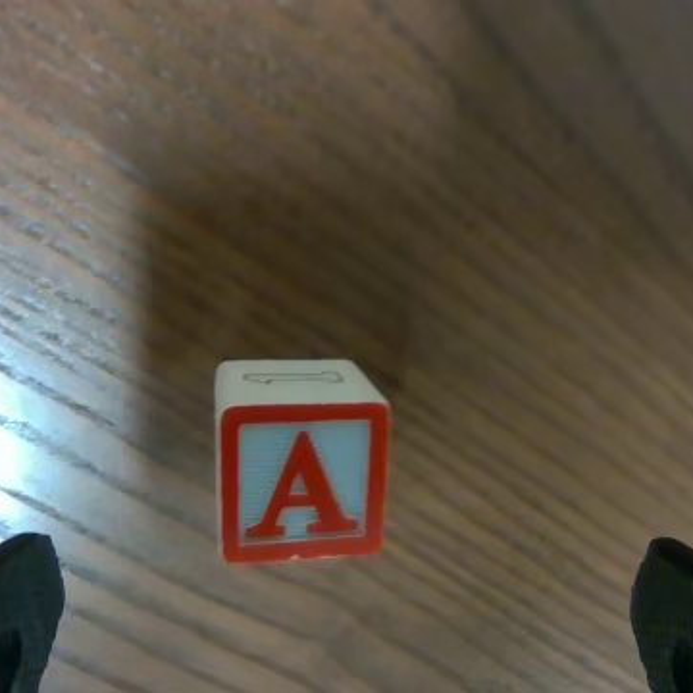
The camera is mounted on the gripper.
**I'd like the distance from the camera to the block at (305, 416).
A) 38.1 cm
B) 20.1 cm
C) 72.1 cm
D) 10.6 cm**
D)

**Before I do anything, I need to know how wide the block at (305, 416) is.
A) 13.3 cm
B) 6.3 cm
C) 1.4 cm
D) 2.9 cm**
D)

